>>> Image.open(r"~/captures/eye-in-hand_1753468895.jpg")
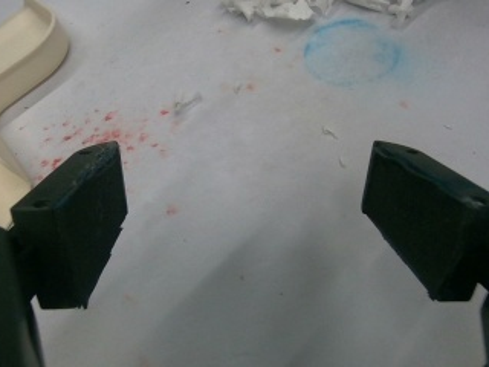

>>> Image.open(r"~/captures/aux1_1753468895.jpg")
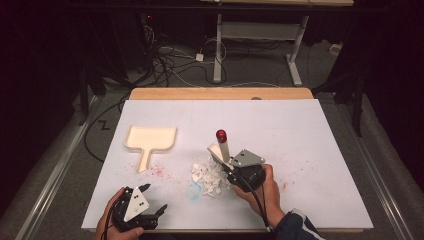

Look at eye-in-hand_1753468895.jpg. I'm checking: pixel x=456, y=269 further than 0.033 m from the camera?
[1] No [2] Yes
2
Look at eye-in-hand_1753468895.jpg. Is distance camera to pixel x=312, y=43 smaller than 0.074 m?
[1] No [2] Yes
1
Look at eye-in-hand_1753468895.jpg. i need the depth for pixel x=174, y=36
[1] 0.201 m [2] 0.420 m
1
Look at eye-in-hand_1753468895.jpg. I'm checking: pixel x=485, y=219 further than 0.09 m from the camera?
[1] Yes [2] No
2
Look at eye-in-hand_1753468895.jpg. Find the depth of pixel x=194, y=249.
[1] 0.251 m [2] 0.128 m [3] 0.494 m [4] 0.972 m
2
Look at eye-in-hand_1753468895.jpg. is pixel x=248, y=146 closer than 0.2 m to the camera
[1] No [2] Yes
2
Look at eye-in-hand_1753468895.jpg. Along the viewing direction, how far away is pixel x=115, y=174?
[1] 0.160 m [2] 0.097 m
2
